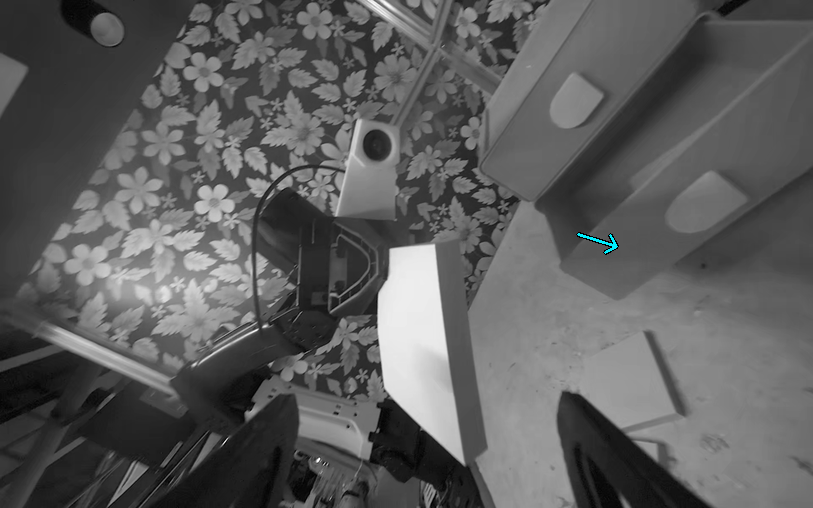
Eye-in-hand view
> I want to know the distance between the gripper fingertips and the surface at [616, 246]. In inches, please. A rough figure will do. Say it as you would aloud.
eight inches
